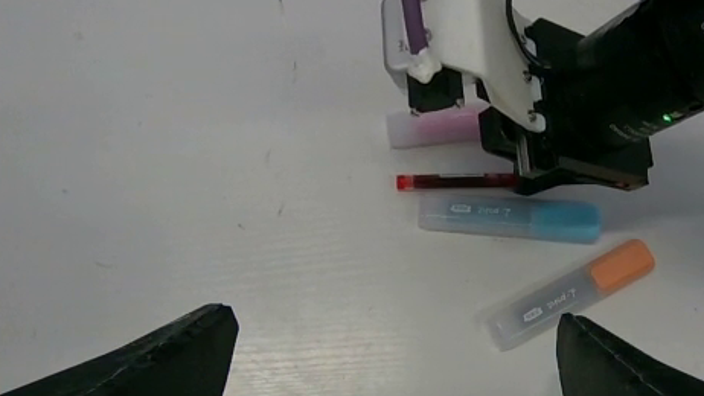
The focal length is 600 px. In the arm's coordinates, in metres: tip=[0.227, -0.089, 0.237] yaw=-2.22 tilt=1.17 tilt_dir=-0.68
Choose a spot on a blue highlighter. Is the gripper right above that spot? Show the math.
Blue highlighter: at (570, 221)
Going straight down, the gripper lands at: (377, 389)
Offset right in the image ≈ 0.120 m
Offset up in the image ≈ 0.106 m
Image right, in the arm's axes = (cos(yaw), sin(yaw)) = (cos(-2.22), sin(-2.22)) = (-0.605, -0.797)
Image up, in the arm's axes = (-sin(yaw), cos(yaw)) = (0.797, -0.605)
Move = offset right · image right + offset up · image up = 0.120 · (-0.605, -0.797) + 0.106 · (0.797, -0.605) = (0.012, -0.160) m
New position = tip + move = (0.227, -0.089) + (0.012, -0.160) = (0.239, -0.249) m
Length of the move = √(0.012² + (-0.160)²) = 0.160 m
Lined up (within 0.02 m)? 0.160 ≥ 0.02, so no
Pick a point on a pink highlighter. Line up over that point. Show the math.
Pink highlighter: at (451, 125)
Going straight down, the gripper lands at: (377, 389)
Offset right in the image ≈ 0.044 m
Offset up in the image ≈ 0.173 m
Image right, in the arm's axes = (cos(yaw), sin(yaw)) = (cos(-2.22), sin(-2.22)) = (-0.605, -0.797)
Image up, in the arm's axes = (-sin(yaw), cos(yaw)) = (0.797, -0.605)
Move = offset right · image right + offset up · image up = 0.044 · (-0.605, -0.797) + 0.173 · (0.797, -0.605) = (0.111, -0.140) m
New position = tip + move = (0.227, -0.089) + (0.111, -0.140) = (0.338, -0.229) m
Length of the move = √(0.111² + (-0.140)²) = 0.179 m
Lined up before the move (within 0.02 m)? 0.179 ≥ 0.02, so no
